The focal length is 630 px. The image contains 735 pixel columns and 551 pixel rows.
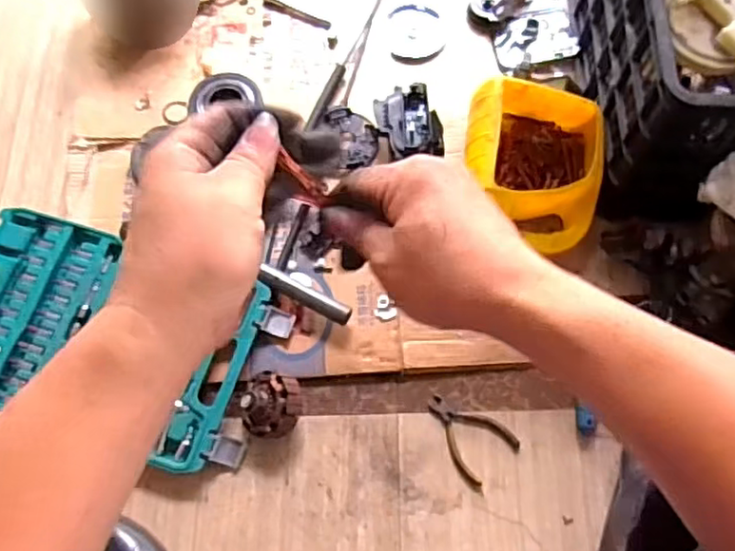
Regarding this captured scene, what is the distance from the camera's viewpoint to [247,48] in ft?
3.298

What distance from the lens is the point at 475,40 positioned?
3.223 ft

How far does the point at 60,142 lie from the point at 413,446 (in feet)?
2.249

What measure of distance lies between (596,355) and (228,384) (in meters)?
0.600

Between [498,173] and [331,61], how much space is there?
332 mm

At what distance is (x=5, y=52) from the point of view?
1041 mm

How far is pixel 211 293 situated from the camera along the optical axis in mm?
275

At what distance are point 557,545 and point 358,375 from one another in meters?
0.317

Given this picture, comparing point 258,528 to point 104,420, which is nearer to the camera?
point 104,420

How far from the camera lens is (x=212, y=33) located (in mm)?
1021

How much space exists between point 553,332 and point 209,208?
0.518 feet

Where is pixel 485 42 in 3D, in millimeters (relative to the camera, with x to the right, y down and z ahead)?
(185, -366, 981)

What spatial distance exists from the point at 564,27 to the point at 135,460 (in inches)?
37.25

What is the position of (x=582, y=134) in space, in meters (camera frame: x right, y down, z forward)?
(0.304, -0.200, 0.877)

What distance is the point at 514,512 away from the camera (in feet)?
2.486

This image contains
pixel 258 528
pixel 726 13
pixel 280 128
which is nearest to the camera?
pixel 280 128

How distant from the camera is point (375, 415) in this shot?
2.626 ft

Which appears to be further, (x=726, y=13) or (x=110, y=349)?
(x=726, y=13)

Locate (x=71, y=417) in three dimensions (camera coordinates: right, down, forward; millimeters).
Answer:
(-117, 56, 256)

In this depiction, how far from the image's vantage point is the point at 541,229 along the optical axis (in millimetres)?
880

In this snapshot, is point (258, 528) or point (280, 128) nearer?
point (280, 128)

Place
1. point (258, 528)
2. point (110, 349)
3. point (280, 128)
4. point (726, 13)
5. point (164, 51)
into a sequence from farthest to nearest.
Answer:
point (164, 51) > point (258, 528) > point (726, 13) > point (280, 128) > point (110, 349)

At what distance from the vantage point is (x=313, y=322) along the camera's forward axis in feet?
2.735
